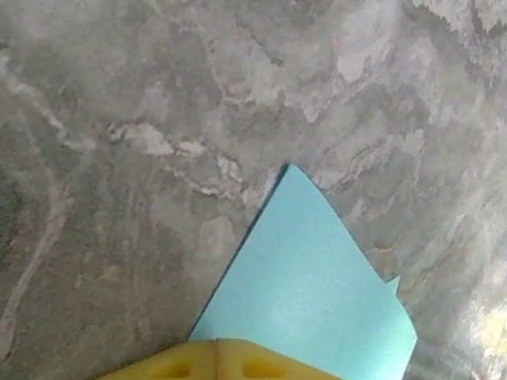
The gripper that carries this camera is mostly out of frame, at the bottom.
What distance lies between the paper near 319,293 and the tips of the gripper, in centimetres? 4 cm, roughly.
